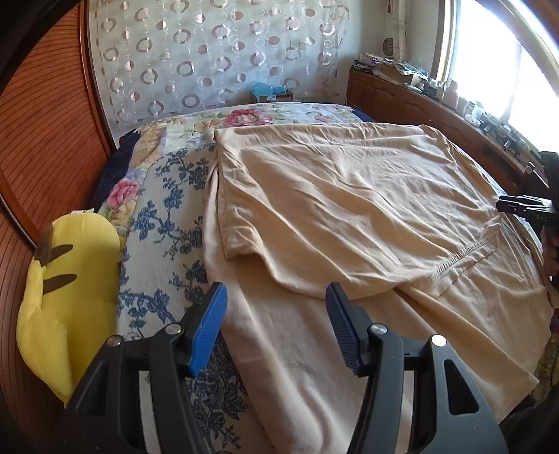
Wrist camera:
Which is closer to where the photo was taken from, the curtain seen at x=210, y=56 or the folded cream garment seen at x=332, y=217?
The folded cream garment.

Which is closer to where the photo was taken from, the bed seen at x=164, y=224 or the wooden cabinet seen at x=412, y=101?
The bed.

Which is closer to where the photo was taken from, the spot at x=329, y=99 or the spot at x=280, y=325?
The spot at x=280, y=325.

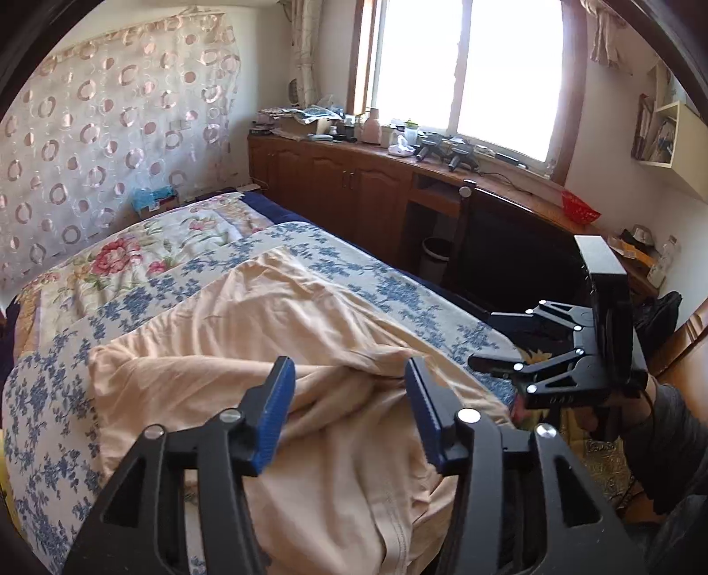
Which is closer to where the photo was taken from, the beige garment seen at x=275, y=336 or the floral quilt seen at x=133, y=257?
The beige garment.

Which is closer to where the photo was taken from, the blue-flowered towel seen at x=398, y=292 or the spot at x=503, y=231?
The blue-flowered towel seen at x=398, y=292.

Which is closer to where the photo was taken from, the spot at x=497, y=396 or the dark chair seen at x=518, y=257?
The spot at x=497, y=396.

